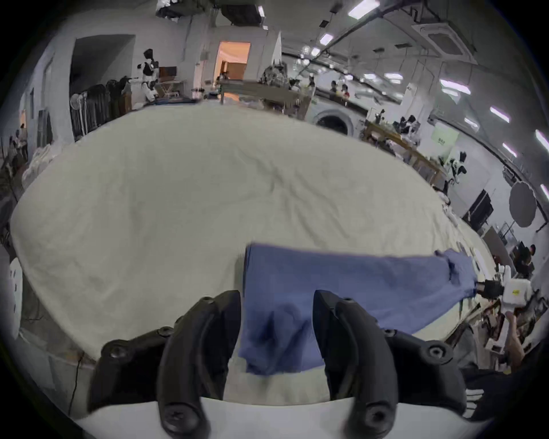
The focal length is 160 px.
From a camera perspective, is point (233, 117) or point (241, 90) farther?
point (241, 90)

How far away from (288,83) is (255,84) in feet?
1.223

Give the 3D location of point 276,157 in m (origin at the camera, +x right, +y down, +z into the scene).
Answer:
(0.004, -0.148, 0.366)

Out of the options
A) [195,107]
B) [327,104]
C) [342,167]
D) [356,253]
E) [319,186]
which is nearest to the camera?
[356,253]

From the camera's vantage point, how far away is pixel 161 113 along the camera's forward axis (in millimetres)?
493

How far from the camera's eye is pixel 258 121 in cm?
60.2

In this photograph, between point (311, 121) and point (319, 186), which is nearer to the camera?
point (319, 186)

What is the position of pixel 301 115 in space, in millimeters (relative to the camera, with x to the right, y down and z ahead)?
(268, -1049, 1406)

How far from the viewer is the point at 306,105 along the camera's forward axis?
1.284 m

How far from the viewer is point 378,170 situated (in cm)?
57.8

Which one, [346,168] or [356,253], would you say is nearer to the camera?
[356,253]

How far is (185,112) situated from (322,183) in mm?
643

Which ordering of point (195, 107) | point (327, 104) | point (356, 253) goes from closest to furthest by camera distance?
point (356, 253)
point (195, 107)
point (327, 104)

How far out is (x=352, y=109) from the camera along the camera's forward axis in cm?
119.9

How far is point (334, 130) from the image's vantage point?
4.696ft

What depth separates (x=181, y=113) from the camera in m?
0.501

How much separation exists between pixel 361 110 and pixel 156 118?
5.405 ft

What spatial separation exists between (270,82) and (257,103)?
0.453 metres

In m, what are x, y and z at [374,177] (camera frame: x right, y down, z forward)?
(0.349, -0.149, 0.490)

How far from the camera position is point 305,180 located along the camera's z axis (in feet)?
1.059

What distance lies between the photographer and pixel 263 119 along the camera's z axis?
2.140 ft

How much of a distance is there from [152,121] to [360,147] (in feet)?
3.396

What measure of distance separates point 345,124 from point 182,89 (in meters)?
5.547
